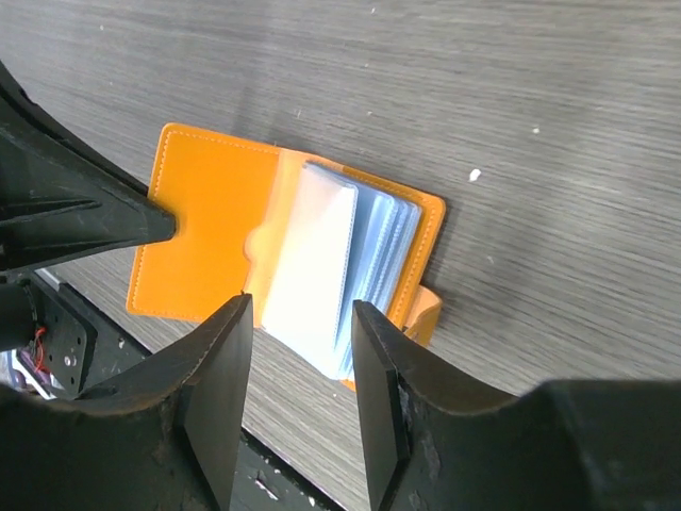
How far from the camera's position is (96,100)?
0.352 m

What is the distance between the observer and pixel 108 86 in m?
0.342

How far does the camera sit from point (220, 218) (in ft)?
0.735

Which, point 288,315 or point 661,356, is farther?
point 288,315

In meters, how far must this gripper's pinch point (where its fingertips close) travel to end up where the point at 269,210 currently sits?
0.092

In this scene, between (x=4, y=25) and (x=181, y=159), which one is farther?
(x=4, y=25)

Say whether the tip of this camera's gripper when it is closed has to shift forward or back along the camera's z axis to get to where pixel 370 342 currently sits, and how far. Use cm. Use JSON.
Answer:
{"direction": "back", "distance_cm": 4.3}

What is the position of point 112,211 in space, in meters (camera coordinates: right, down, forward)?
(-0.100, -0.019, 0.194)

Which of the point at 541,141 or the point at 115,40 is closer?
the point at 541,141

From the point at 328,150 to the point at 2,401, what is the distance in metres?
0.221

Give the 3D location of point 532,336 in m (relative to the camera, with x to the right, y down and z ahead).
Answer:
(0.079, 0.034, 0.197)

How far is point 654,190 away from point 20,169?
24.0 cm

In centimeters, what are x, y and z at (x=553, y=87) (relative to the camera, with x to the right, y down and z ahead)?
(8.4, -6.6, 18.7)

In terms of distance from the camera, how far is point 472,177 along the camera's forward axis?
0.205 metres

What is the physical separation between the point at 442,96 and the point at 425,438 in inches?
7.13

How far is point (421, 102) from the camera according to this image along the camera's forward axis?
215 mm

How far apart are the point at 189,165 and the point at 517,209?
14.7cm

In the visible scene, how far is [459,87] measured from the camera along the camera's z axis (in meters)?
0.206

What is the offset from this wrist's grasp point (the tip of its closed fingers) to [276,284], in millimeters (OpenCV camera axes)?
(-19, -2, 87)

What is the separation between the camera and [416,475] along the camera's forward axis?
65 mm

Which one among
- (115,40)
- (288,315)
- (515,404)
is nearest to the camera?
(515,404)

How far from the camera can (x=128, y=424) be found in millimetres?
49

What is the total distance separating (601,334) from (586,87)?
95mm

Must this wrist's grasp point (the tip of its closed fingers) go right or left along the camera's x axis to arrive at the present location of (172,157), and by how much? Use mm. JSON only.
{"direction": "left", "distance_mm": 63}

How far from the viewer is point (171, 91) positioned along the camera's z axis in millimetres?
305

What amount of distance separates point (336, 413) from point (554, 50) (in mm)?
198

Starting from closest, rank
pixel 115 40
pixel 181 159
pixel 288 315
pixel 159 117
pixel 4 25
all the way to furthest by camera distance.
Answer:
pixel 181 159, pixel 288 315, pixel 159 117, pixel 115 40, pixel 4 25
